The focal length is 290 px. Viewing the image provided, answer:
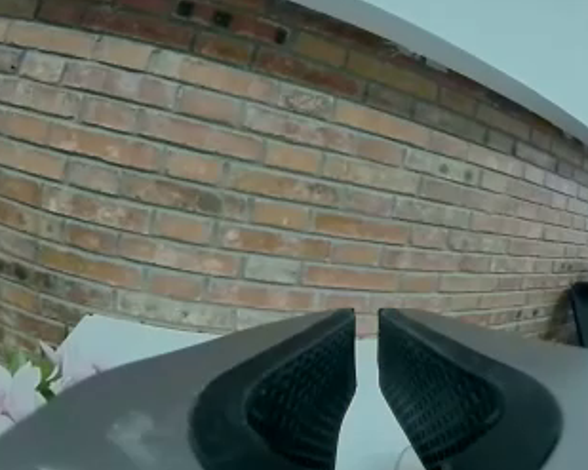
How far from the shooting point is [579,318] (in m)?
0.753

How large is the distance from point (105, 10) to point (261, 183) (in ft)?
1.529

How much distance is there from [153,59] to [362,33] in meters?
0.426

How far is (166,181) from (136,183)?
0.059m

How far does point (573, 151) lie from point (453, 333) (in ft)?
3.768

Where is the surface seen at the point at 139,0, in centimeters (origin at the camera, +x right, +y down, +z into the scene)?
(-32.3, -42.1, 42.3)

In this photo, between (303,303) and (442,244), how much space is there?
36.9 centimetres

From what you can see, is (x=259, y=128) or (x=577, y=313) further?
(x=577, y=313)

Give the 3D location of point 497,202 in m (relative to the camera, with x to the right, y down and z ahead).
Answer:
(0.559, -0.070, 0.670)

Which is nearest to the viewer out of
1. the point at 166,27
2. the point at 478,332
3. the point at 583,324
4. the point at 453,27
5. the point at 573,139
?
the point at 478,332

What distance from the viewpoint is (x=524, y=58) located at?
42.3 cm

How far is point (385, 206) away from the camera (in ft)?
2.014

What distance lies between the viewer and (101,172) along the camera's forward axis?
19.99 inches

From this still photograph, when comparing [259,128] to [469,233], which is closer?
[259,128]

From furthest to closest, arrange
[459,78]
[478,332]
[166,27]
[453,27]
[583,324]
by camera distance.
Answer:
[583,324] > [459,78] > [166,27] > [453,27] > [478,332]

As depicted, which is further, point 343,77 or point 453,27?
point 343,77

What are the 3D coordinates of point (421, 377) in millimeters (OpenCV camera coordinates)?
(34, 42, 75)

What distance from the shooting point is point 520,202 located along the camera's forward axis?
68.7 cm

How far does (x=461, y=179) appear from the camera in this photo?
63.0 cm

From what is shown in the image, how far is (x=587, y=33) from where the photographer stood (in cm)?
42.4

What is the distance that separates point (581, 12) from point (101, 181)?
1301mm

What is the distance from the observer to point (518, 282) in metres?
0.767

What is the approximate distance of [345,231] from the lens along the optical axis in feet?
2.012
